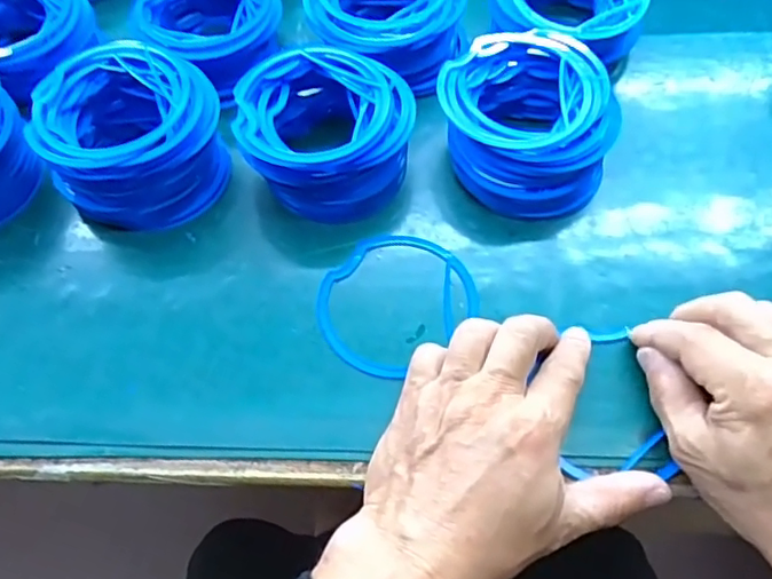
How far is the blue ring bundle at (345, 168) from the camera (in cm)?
41.3
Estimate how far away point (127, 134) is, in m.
0.385
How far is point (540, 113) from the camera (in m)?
0.389
